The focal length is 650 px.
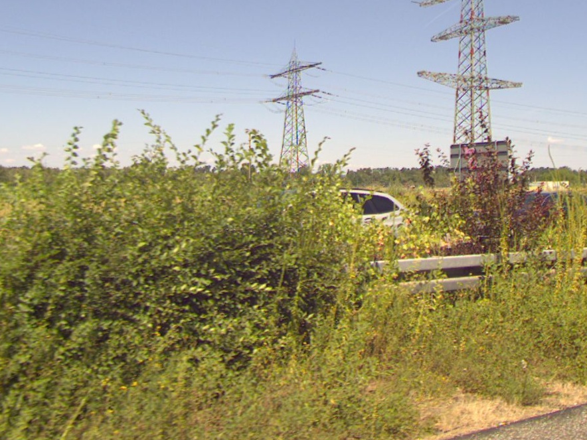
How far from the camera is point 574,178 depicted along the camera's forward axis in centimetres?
646

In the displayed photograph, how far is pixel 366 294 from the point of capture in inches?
214

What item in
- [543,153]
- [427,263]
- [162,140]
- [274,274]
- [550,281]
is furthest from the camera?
[543,153]

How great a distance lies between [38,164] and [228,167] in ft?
4.74

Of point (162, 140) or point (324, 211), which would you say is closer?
point (162, 140)

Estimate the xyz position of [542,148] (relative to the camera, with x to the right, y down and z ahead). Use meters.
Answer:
(2.51, -0.70, 6.70)

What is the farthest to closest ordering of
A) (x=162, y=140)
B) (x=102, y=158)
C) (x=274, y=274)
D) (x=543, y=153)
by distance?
(x=543, y=153) → (x=274, y=274) → (x=162, y=140) → (x=102, y=158)

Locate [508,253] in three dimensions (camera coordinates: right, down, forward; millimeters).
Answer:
(1980, 288, 6154)

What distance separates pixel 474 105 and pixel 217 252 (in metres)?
3.47

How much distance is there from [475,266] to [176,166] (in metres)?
3.13

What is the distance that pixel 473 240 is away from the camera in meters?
6.50

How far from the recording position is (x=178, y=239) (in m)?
4.21

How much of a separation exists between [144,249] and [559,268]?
4072 millimetres

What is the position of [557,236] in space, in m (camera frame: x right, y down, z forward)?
(2.62, 0.15, 6.66)

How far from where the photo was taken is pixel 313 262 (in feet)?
16.4

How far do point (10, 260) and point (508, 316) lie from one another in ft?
13.6

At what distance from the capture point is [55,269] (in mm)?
3825

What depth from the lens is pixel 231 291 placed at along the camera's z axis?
4735mm

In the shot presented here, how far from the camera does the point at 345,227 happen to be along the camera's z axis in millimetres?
5601

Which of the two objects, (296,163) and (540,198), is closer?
(296,163)

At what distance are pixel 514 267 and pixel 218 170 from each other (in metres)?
3.25

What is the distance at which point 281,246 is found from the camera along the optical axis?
4732mm

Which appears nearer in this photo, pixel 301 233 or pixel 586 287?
pixel 301 233
